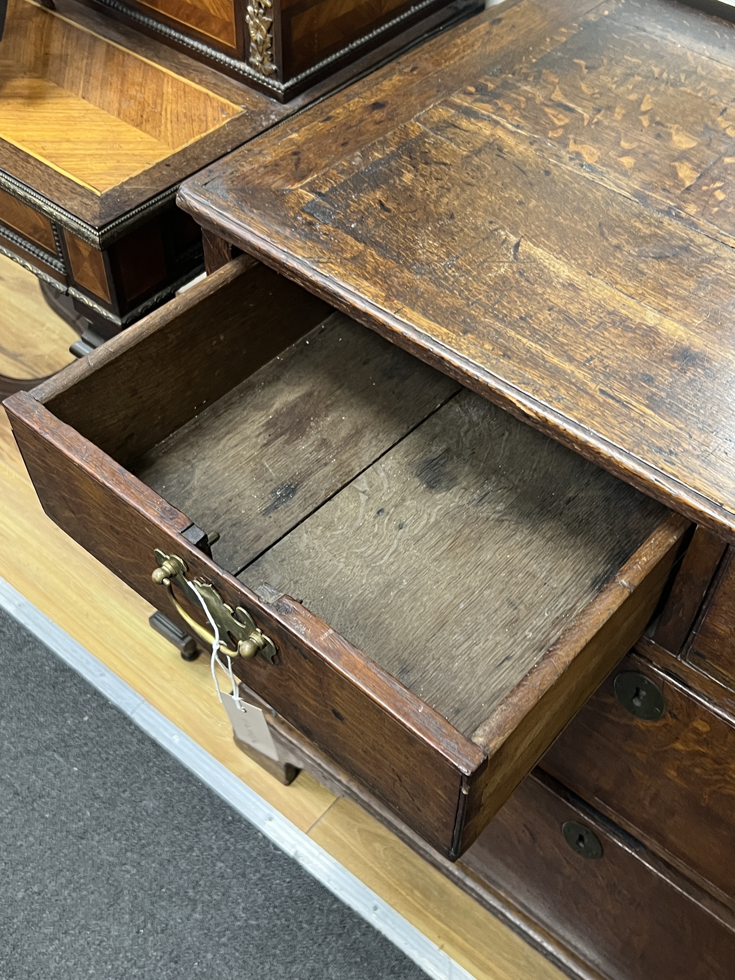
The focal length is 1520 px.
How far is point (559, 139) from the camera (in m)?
0.864
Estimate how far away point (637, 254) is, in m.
0.803
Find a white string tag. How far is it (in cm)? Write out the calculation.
Pixel: (235, 705)
Endpoints: (194, 589), (276, 762)
Size in the image = √((276 − 194)² + (762 − 589)²) = 191 px
True size ≈ 13.5 cm
Depth = focal length × true size ÷ size in the image = 1520 × 13.5 ÷ 191 = 107.4 cm
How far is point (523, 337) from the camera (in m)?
0.766
